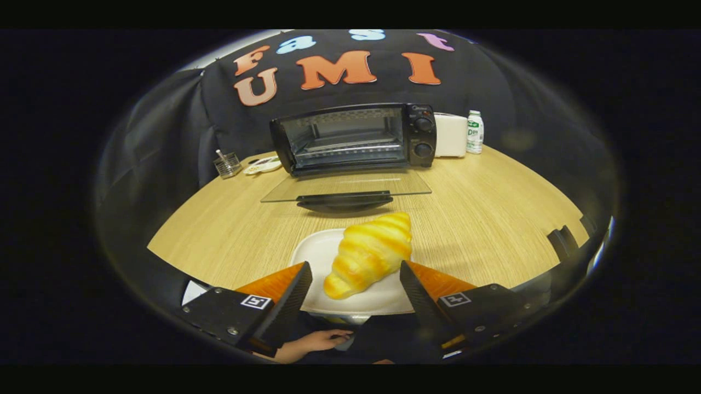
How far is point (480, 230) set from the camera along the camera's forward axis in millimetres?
222

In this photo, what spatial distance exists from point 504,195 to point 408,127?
0.267 meters

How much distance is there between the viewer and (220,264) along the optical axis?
0.229 meters

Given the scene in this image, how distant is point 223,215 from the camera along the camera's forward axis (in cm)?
35.5

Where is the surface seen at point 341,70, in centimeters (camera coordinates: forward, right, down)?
(61.4, -6.4, -72.5)

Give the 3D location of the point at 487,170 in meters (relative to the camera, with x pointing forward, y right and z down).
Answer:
(0.383, 0.363, -0.106)

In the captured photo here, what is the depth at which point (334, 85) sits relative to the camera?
67.9 centimetres

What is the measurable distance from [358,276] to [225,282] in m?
0.217

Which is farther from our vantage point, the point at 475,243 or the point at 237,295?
the point at 475,243

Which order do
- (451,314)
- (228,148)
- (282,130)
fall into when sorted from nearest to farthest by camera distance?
(451,314)
(282,130)
(228,148)

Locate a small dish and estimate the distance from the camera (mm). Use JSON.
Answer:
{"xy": [262, 164], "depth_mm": 620}

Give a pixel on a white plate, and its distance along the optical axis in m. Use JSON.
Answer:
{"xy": [312, 253], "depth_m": 0.227}

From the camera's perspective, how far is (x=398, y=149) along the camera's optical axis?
413 mm

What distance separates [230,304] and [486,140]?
1.221 meters

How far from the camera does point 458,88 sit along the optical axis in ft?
1.951

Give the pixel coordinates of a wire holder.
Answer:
(227, 164)

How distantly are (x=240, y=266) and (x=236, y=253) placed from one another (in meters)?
0.039

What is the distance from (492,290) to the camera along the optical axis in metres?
0.067

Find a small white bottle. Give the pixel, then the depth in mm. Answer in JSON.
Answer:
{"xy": [475, 132], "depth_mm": 436}

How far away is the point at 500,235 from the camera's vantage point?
0.204 meters

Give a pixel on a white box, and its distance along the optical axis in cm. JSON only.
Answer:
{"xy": [450, 135], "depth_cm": 40.6}

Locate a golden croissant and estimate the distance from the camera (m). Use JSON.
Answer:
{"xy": [368, 254], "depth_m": 0.159}

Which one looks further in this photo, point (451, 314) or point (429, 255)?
point (429, 255)
